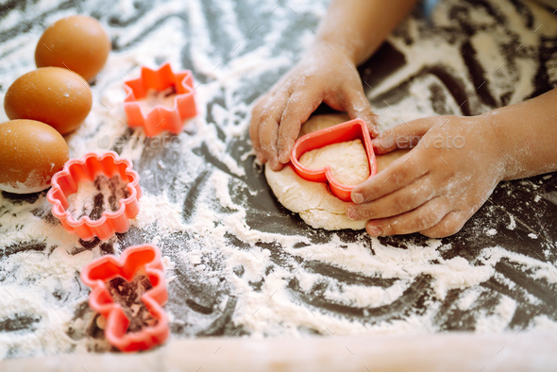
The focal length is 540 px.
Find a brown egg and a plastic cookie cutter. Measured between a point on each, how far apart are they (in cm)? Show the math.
Brown egg: at (50, 98), depth ≈ 35.8 cm
Plastic cookie cutter: at (149, 297), depth ≈ 30.6 cm
Offset across the image ≈ 14.5 cm
Depth offset = 35.8 - 30.6 = 5.2 cm
Straight-line distance = √(offset across the image² + depth offset²) = √(14.5² + 5.2²) = 15.4 cm
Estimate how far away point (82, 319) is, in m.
0.314
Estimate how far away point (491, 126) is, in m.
0.347
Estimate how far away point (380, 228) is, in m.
0.336
